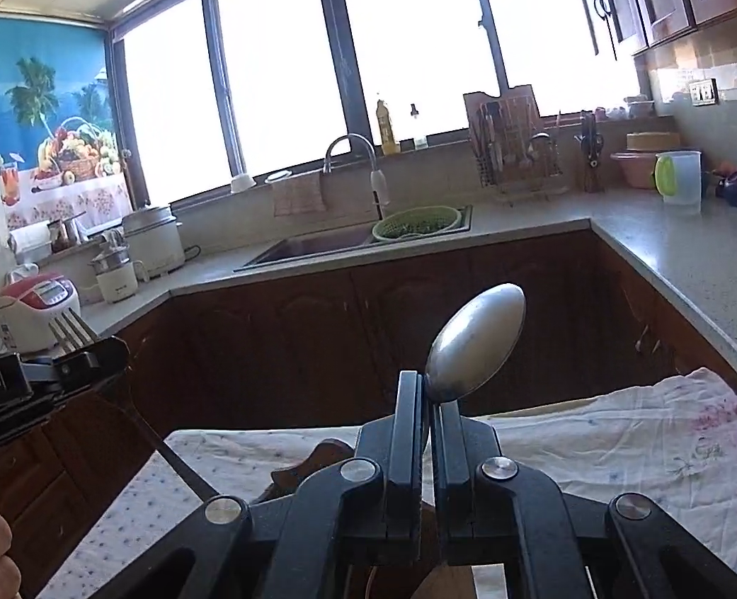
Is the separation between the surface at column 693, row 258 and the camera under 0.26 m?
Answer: No.
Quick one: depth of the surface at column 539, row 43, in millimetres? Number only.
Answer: 1527
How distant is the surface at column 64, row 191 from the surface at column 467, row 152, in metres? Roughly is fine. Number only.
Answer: 1.86
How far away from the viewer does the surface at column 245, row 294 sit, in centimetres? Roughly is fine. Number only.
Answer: 141
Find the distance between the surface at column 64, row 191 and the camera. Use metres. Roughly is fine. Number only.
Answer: 1.67
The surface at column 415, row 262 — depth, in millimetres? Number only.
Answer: 1238
